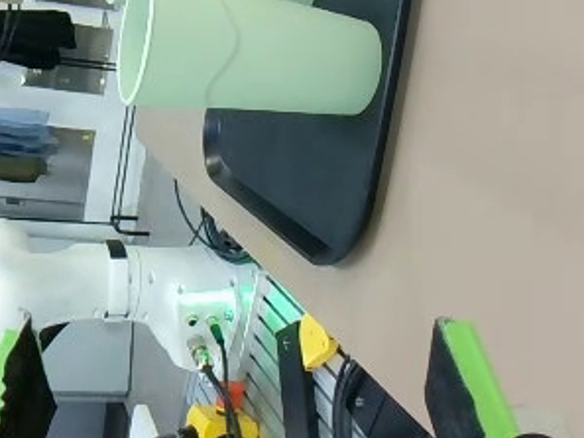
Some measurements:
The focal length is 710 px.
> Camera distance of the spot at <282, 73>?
About 16.6 in.
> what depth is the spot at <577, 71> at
About 12.0 in.
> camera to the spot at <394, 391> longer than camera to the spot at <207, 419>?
No.
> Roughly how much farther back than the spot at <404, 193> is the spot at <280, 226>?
About 5.1 in.
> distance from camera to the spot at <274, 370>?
About 35.5 in.
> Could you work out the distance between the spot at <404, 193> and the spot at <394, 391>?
About 4.8 in.
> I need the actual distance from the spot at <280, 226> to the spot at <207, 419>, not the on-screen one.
About 18.3 in.
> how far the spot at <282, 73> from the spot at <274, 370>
About 21.9 in.
